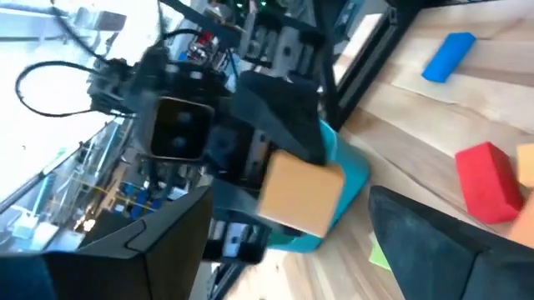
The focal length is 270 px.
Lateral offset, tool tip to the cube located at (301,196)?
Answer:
0.004 metres right
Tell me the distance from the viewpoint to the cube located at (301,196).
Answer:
0.113 metres
